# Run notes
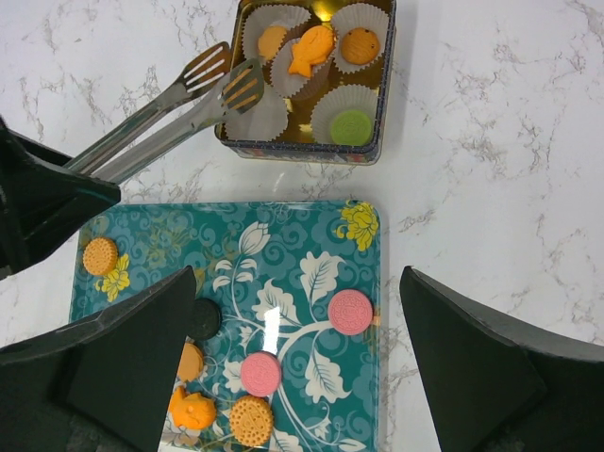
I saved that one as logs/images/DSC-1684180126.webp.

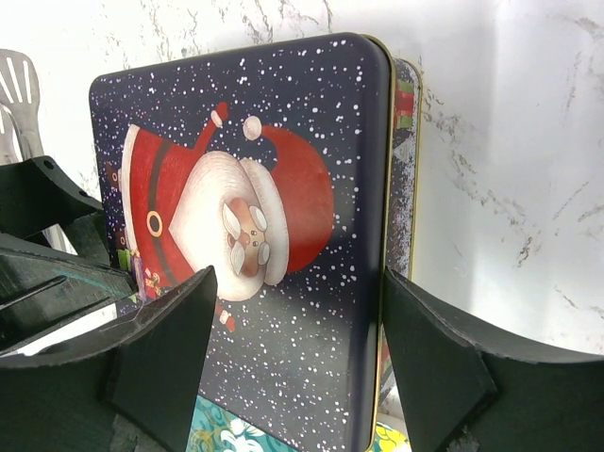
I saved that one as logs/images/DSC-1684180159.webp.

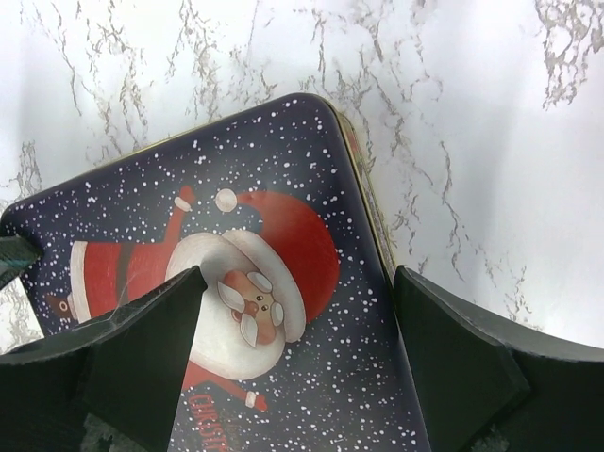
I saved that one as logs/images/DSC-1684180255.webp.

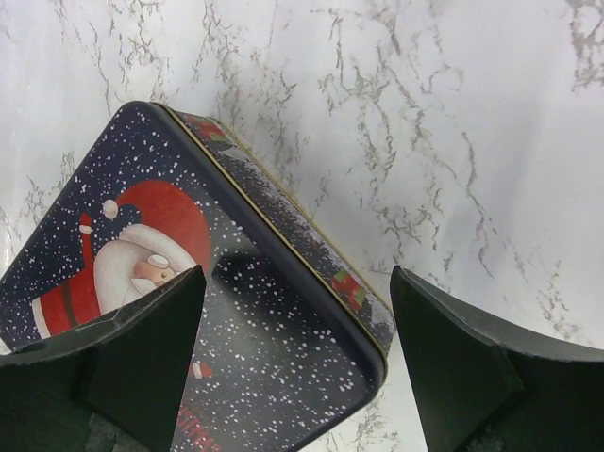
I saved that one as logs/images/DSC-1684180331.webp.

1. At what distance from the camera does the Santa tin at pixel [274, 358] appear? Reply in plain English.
The estimated depth of the Santa tin at pixel [274, 358] from the camera is 153 mm.
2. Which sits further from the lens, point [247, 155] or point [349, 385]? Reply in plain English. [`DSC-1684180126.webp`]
Between point [349, 385] and point [247, 155], the greater distance from the camera belongs to point [247, 155].
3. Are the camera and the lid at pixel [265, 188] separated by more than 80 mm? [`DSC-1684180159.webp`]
Yep.
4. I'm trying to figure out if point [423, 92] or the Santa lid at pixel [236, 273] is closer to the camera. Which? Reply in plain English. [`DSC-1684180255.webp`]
Of point [423, 92] and the Santa lid at pixel [236, 273], the lower depth value goes to the Santa lid at pixel [236, 273].
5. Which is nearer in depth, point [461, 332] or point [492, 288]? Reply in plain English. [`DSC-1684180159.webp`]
Of point [461, 332] and point [492, 288], the shallower in depth is point [461, 332].
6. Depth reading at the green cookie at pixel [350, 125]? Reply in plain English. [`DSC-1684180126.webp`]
In camera coordinates, the green cookie at pixel [350, 125] has a depth of 390 mm.
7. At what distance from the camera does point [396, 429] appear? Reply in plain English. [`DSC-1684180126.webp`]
The distance between the camera and point [396, 429] comes out to 349 mm.
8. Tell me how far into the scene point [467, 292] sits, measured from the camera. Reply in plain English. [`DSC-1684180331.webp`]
The photo places point [467, 292] at a depth of 182 mm.
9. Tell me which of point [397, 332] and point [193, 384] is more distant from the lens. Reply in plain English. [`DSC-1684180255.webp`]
Of the two, point [397, 332] and point [193, 384], the farther is point [193, 384].
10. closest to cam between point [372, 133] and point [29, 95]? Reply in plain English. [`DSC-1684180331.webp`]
Weighing point [372, 133] against point [29, 95] for camera distance, the nearer is point [372, 133].
